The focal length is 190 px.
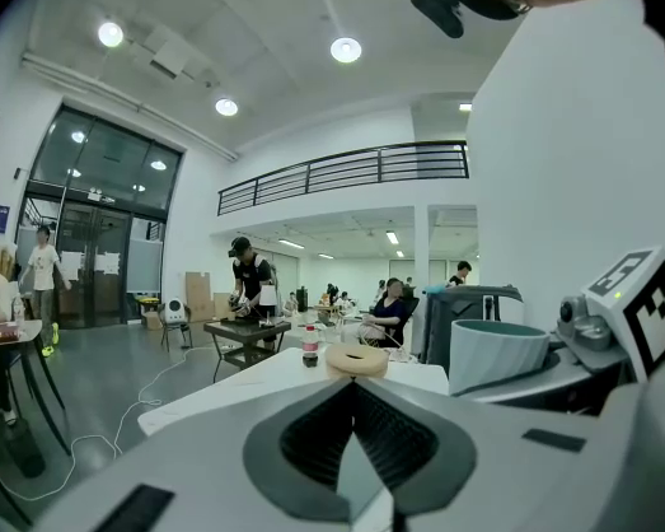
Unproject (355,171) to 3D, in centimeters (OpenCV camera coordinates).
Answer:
(41.5, -183.0, 351.4)

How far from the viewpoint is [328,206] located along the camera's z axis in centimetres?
348.8

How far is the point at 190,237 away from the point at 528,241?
251.24 inches

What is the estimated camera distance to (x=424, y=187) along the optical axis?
9.048ft

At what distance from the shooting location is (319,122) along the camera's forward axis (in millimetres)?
4200

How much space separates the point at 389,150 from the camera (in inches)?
127.81

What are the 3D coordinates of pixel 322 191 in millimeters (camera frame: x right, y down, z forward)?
(-205, -1425, 3594)

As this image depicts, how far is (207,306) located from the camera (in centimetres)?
469.3

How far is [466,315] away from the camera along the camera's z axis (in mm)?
1081

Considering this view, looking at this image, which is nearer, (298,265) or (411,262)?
(411,262)

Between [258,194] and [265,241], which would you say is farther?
[265,241]

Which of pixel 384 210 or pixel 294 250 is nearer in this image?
pixel 384 210

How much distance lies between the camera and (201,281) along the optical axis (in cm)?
459.0

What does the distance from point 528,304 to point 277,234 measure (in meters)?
5.78

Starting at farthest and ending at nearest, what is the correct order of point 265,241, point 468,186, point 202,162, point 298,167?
point 265,241
point 202,162
point 298,167
point 468,186

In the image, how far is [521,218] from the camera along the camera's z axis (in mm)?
1200

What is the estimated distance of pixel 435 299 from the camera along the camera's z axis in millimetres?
1293

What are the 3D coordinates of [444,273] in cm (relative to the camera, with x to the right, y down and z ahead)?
(387.7, 19.6, 602.7)

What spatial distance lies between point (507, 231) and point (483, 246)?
754 mm

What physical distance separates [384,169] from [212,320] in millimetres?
5537

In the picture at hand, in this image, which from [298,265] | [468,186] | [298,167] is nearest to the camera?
[468,186]

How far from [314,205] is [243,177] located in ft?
9.67

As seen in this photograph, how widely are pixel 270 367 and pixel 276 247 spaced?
21.453ft
